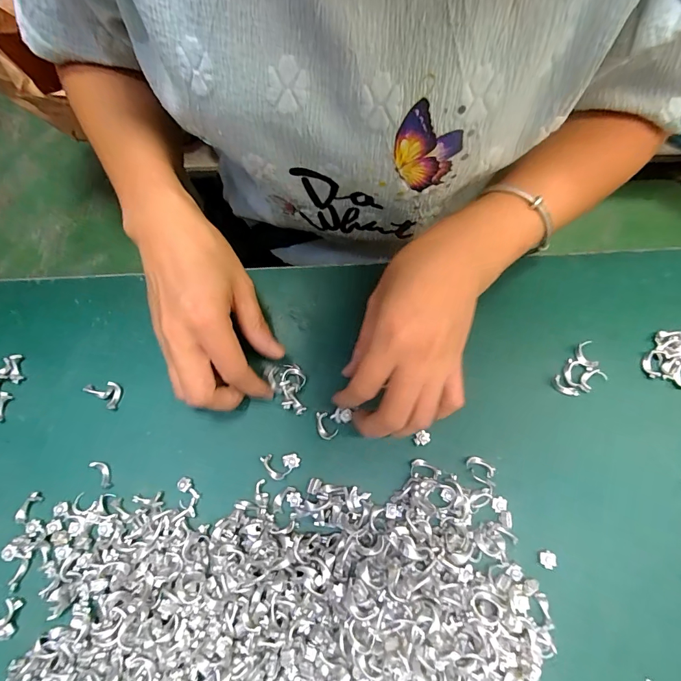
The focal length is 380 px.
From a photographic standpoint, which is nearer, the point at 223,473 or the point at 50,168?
the point at 223,473

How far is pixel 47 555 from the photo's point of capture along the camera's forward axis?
0.24 meters

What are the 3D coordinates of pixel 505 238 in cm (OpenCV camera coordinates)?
(10.5, -6.5, 24.5)

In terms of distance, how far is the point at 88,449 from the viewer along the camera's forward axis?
0.867ft

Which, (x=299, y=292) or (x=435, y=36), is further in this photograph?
(x=299, y=292)

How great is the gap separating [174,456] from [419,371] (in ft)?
0.58

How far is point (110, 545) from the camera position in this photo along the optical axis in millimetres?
244

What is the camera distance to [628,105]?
251 millimetres

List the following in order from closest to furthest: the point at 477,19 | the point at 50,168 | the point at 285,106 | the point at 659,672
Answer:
the point at 477,19, the point at 285,106, the point at 659,672, the point at 50,168

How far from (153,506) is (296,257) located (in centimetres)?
26.5

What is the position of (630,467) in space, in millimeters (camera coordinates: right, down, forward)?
(193, 85, 256)

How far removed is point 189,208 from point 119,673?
278mm

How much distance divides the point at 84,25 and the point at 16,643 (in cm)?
38.9

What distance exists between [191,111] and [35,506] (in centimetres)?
26.9

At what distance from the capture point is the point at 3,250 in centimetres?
115.6

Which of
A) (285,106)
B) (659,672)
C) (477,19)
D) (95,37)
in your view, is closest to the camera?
(477,19)

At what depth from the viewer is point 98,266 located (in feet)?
3.48

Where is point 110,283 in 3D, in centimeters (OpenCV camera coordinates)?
(-17.9, -4.4, 29.9)

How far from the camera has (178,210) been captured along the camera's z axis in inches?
9.51

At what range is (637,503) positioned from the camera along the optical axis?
0.818ft

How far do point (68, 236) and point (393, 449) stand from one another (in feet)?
4.16

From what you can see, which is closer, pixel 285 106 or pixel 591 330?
pixel 285 106

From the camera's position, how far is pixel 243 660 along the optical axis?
0.22 m
